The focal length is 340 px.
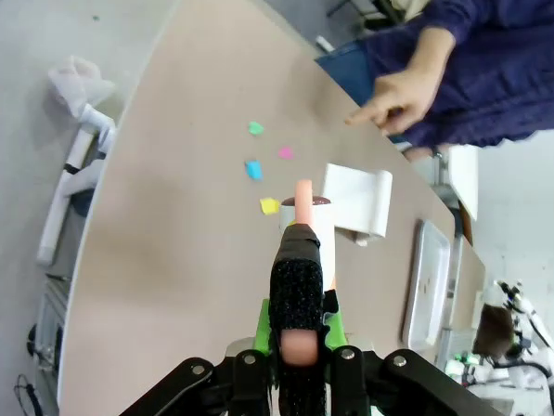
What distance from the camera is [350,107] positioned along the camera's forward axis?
626mm

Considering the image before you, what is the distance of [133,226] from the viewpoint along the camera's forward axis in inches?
12.57

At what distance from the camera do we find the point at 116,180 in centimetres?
30.7

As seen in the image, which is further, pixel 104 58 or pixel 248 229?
pixel 104 58

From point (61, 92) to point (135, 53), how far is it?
16.03 inches

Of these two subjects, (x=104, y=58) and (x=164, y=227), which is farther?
(x=104, y=58)

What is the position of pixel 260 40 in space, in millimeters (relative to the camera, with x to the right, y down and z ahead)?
(-24, -247, 455)

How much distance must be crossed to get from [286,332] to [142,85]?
0.312m

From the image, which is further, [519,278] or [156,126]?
[519,278]

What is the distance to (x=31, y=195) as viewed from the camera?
2.918ft

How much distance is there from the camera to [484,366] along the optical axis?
1.719 meters

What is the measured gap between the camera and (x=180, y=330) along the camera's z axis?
13.88 inches

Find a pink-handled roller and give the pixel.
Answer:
[324,234]

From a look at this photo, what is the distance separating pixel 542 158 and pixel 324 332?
3438 mm

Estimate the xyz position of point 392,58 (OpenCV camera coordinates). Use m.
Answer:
(0.269, -0.346, 0.702)

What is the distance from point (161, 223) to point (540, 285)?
3893 millimetres

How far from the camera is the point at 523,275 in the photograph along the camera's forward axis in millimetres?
2942

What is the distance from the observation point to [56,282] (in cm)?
84.1
